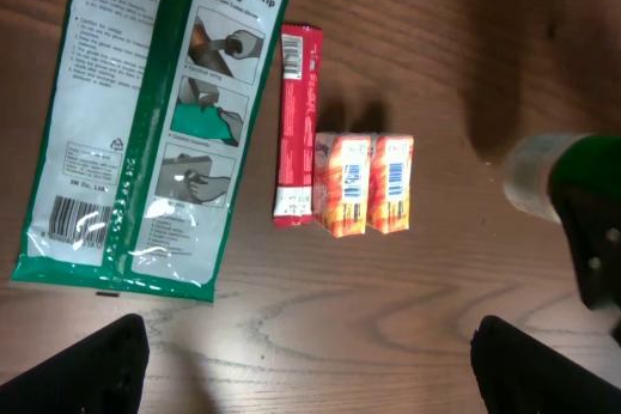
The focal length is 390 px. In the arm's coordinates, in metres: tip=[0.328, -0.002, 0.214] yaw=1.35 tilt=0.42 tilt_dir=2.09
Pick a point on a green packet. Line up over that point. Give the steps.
Green packet: pixel (166, 48)
Spot straight below the gripper: (217, 196)
Gap right in the picture ≈ -0.031 m
Gap up in the picture ≈ 0.104 m
Picture right, in the arm's axes = (cos(yaw), sin(yaw)) = (cos(1.35), sin(1.35)) = (0.219, 0.976)
Picture up, in the arm's axes = (-sin(yaw), cos(yaw)) = (-0.976, 0.219)
Move = gap right · picture right + gap up · picture up = -0.031 · (0.219, 0.976) + 0.104 · (-0.976, 0.219) = (-0.108, -0.007) m
New position = tip + move = (0.328, -0.002) + (-0.108, -0.007) = (0.220, -0.009) m
Length of the move = √((-0.108)² + (-0.007)²) = 0.108 m
Lined up before the move (within 0.02 m)? 0.108 ≥ 0.02, so no
